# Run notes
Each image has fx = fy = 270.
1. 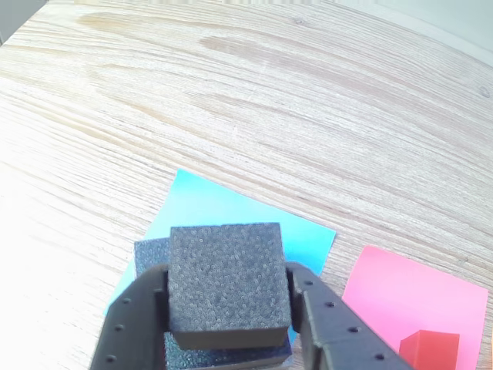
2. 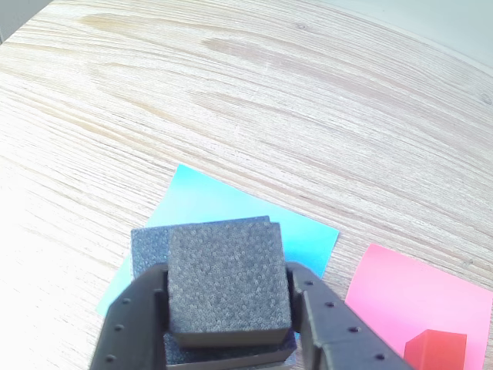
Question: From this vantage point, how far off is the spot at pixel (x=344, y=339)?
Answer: about 8.1 cm

